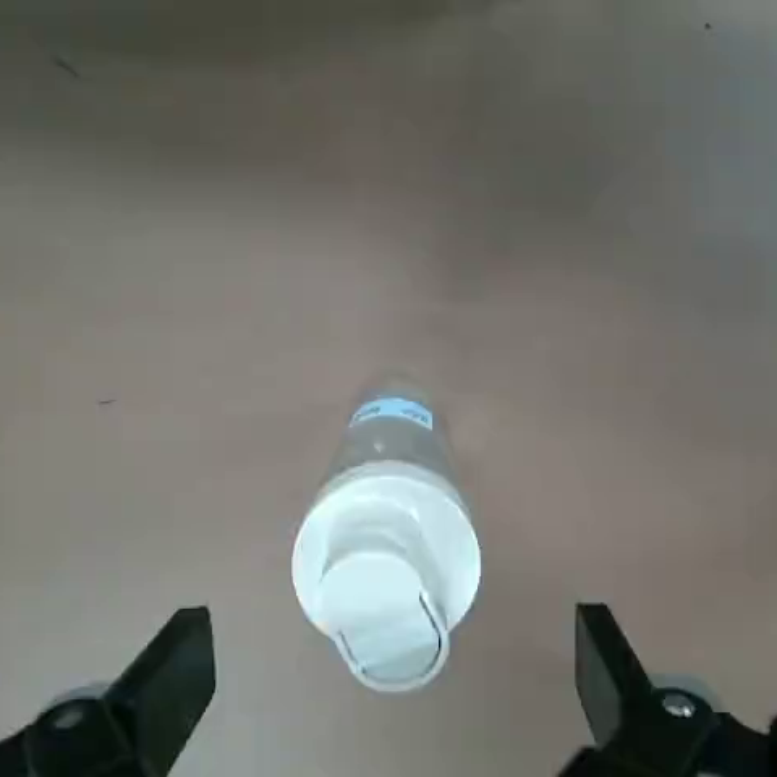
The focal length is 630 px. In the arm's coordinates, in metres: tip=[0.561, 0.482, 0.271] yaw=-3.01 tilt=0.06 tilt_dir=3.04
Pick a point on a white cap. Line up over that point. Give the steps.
White cap: at (387, 546)
Going straight down, the gripper lands at: (400, 595)
Gap right in the picture ≈ -0.003 m
Gap up in the picture ≈ 0.013 m
Picture right, in the arm's axes = (cos(yaw), sin(yaw)) = (cos(-3.01), sin(-3.01)) = (-0.991, -0.131)
Picture up, in the arm's axes = (-sin(yaw), cos(yaw)) = (0.131, -0.991)
Move = gap right × picture right + gap up × picture up = -0.003 × (-0.991, -0.131) + 0.013 × (0.131, -0.991) = (0.005, -0.012) m
Goal = tip + move = (0.561, 0.482) + (0.005, -0.012) = (0.566, 0.470) m
Length of the move = √(0.005² + (-0.012)²) = 0.013 m
Lined up before the move (within 0.02 m)? 0.013 < 0.02, so yes
